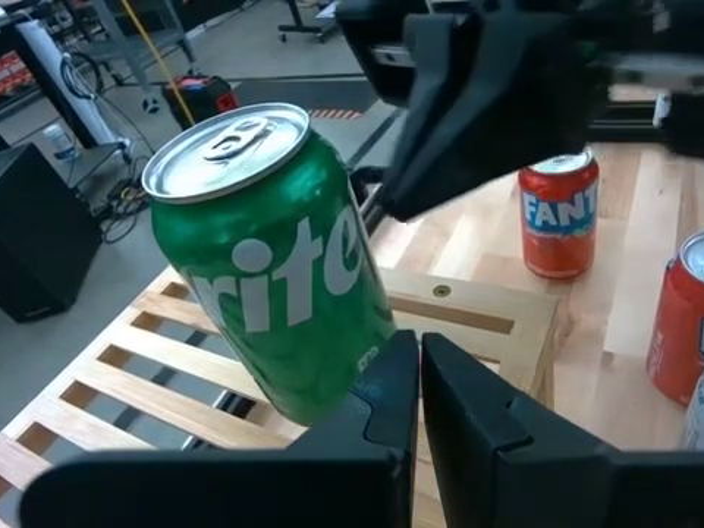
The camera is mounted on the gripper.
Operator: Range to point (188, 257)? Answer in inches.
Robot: 5.3
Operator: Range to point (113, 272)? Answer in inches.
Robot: 90.5
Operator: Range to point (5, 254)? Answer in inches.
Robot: 76.2
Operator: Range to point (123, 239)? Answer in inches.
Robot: 98.3
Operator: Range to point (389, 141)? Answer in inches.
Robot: 98.6
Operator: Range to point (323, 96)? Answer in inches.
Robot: 125.7
